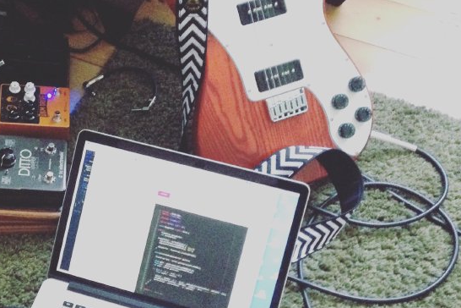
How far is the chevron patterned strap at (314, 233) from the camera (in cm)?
103.4
